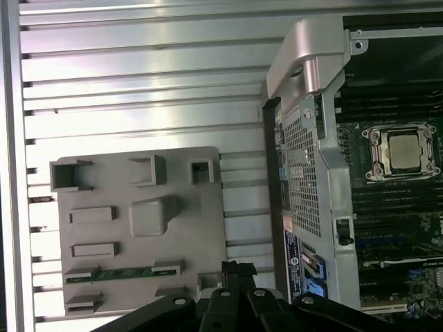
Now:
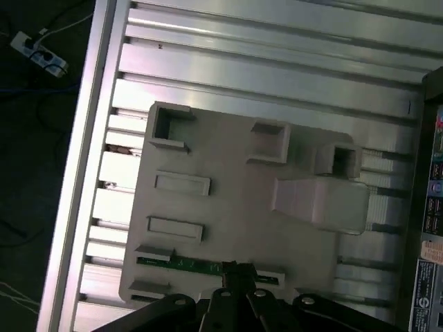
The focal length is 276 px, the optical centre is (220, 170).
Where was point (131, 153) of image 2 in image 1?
[53, 199]
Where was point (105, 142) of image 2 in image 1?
[29, 196]
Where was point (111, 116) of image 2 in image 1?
[28, 175]
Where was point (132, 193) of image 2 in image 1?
[58, 230]
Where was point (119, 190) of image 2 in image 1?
[50, 230]
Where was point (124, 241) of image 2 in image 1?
[60, 269]
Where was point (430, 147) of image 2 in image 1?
[273, 143]
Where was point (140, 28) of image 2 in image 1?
[36, 101]
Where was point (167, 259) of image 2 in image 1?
[89, 275]
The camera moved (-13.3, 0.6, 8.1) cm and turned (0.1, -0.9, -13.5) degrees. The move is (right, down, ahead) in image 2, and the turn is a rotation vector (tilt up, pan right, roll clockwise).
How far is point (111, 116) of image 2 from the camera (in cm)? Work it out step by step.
In image 1: (28, 175)
Lens distortion: small
Corrected for the turn = (28, 175) rotated by (-0.1, 0.9, 13.5) degrees = (38, 131)
Shift in x = 38 - 111 = -73 px
Pixels from centre = 38 - 220 = -182 px
Depth = (focal length * move right - pixels from centre * move ahead) / shift = (276 * (-13.3) - (-182) * 8.1) / (-73) = (-3670.8 - (-1474.2)) / (-73) = -2196.6 / (-73) = 30.1 cm
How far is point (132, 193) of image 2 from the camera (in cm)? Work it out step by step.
In image 1: (58, 230)
Lens distortion: small
Corrected for the turn = (58, 230) rotated by (-0.1, 0.9, 13.5) degrees = (54, 191)
Shift in x = 54 - 132 = -78 px
Pixels from centre = 54 - 220 = -166 px
Depth = (focal length * move right - pixels from centre * move ahead) / shift = (276 * (-13.3) - (-166) * 8.1) / (-78) = (-3670.8 - (-1344.6)) / (-78) = -2326.2 / (-78) = 29.8 cm
